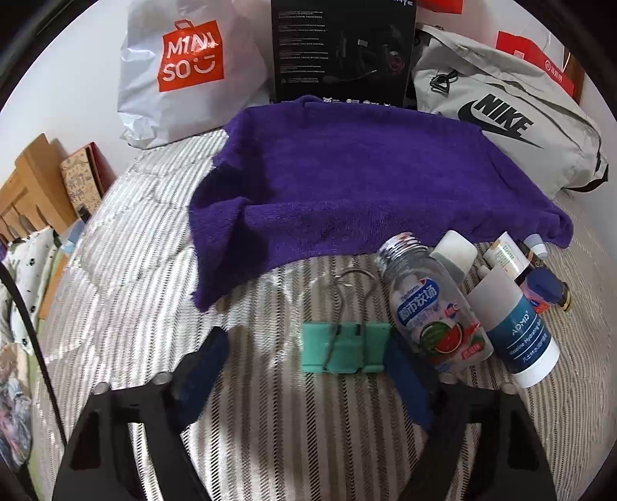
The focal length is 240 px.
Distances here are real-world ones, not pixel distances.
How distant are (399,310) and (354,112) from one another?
25.4 centimetres

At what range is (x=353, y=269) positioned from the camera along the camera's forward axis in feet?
0.477

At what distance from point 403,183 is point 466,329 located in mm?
149

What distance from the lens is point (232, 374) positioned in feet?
0.359

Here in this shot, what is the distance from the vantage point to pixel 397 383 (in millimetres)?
87

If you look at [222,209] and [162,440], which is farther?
[222,209]

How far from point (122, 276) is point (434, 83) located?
0.468m

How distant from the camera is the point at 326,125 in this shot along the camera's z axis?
252 millimetres

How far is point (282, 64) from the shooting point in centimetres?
24.8

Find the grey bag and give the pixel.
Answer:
(501, 127)

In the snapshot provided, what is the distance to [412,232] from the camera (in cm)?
13.6

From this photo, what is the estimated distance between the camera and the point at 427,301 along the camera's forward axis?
101mm

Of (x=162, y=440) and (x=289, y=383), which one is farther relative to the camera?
(x=289, y=383)

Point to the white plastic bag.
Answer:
(185, 73)

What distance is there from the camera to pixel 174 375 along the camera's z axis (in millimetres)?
72

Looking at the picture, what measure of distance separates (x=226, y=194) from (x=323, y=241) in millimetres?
66

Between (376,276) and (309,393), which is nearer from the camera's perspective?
(309,393)

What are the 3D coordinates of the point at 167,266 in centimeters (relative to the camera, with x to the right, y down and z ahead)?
(-9.9, -0.1, 15.1)

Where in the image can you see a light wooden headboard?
(27, 185)

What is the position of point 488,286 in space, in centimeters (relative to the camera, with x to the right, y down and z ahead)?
(10.2, 1.0, 10.3)
